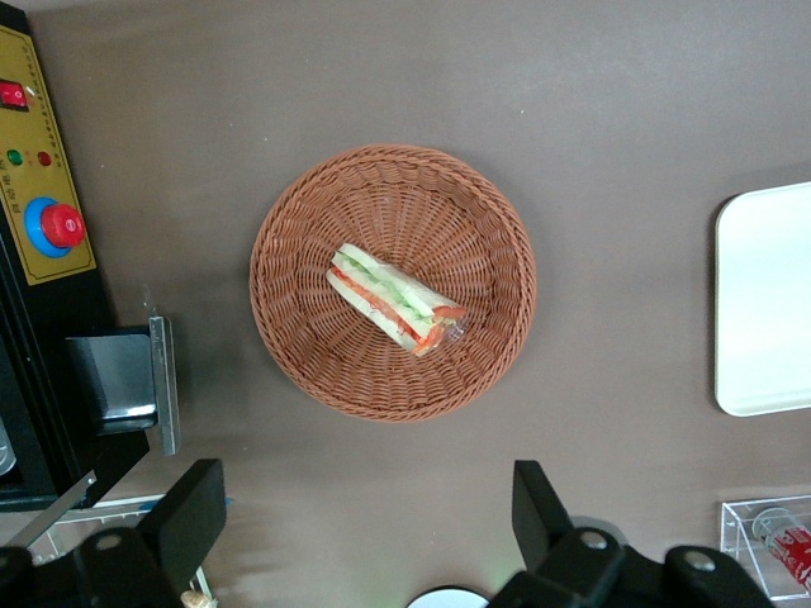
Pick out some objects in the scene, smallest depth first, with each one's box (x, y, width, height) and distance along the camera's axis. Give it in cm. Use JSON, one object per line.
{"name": "sandwich", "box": [327, 243, 138, 113], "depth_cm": 44.4}
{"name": "black machine", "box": [0, 3, 176, 509], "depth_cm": 50.7}
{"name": "brown wicker basket", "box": [251, 146, 285, 276], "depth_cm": 51.7}
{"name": "white tray", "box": [716, 182, 95, 235], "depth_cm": 52.9}
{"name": "clear plastic container", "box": [720, 495, 91, 113], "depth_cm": 64.8}
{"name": "clear plastic container", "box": [28, 495, 184, 103], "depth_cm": 66.8}

